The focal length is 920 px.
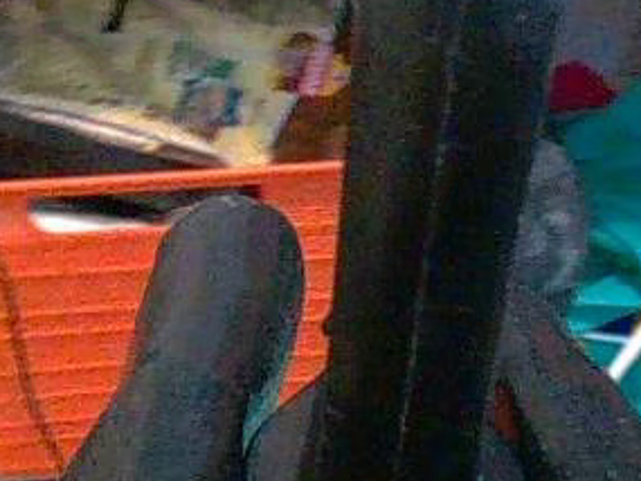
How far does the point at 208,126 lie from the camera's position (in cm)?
48.4

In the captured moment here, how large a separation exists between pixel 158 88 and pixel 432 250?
1.542ft

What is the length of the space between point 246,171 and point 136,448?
0.349 m

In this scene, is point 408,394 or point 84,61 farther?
point 84,61

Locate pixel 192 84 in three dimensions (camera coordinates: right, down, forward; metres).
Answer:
(-0.072, -0.086, 0.511)

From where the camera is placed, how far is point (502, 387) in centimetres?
7.4

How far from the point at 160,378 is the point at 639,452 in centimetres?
3.6

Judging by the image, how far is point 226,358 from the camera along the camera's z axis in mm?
73

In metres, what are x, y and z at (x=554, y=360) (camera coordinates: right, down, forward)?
(0.019, 0.010, 0.075)

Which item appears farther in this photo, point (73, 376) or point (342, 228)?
point (73, 376)

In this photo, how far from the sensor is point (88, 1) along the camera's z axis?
0.571m

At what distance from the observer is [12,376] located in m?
0.477

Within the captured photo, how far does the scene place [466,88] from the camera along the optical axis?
5.5 centimetres

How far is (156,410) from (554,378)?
31 millimetres

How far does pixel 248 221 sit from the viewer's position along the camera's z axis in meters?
0.096

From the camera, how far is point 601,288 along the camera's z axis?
58.1 cm

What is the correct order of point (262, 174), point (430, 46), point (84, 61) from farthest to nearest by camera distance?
point (84, 61) > point (262, 174) > point (430, 46)

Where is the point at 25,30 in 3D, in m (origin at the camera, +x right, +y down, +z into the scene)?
(-0.175, -0.125, 0.544)

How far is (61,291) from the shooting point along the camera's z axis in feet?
1.449

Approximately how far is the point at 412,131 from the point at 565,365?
2.9cm

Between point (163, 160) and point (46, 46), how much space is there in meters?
0.135

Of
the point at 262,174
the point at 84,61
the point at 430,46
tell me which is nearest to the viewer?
the point at 430,46
